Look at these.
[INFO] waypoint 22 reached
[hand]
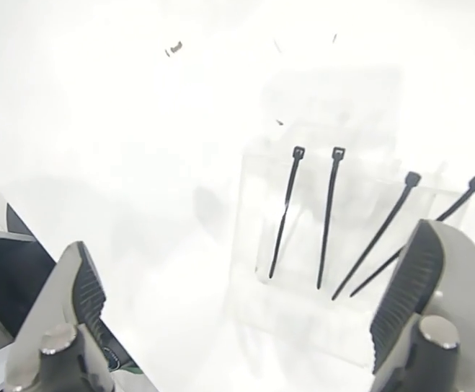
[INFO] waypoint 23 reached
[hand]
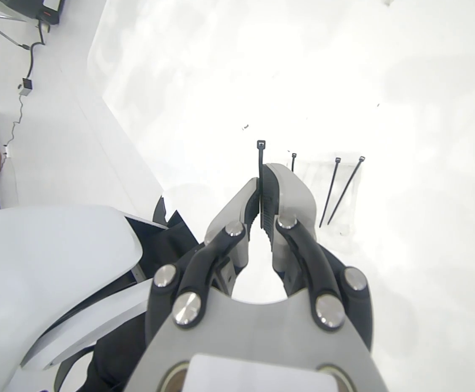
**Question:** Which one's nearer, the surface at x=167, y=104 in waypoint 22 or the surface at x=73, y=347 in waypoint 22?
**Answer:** The surface at x=73, y=347 in waypoint 22.

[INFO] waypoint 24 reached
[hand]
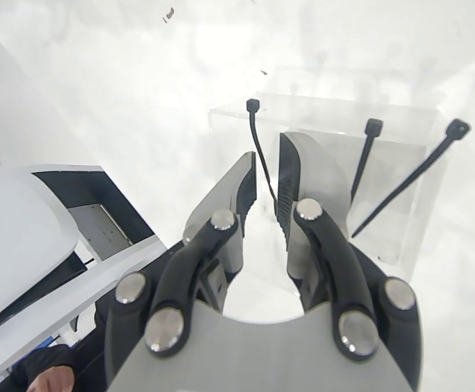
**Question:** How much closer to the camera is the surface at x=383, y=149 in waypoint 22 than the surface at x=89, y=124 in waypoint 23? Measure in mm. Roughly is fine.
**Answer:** 1754 mm.

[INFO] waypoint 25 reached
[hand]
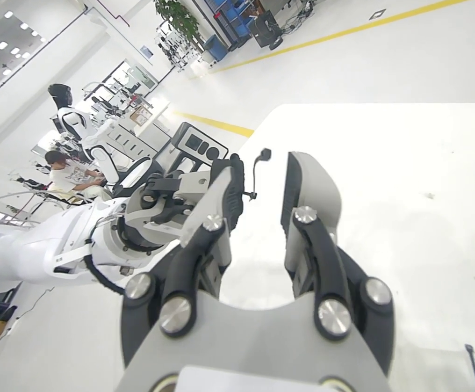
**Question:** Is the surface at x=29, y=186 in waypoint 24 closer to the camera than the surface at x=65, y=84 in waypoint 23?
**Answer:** Yes.

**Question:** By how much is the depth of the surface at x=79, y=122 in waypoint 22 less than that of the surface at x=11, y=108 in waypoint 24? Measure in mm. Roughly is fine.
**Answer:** 2111 mm.

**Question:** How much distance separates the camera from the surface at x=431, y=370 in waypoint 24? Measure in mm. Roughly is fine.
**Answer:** 160 mm.

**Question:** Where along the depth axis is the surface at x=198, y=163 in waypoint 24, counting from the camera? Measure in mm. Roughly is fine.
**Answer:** 198 mm.

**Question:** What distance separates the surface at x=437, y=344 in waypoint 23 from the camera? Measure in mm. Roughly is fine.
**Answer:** 182 mm.

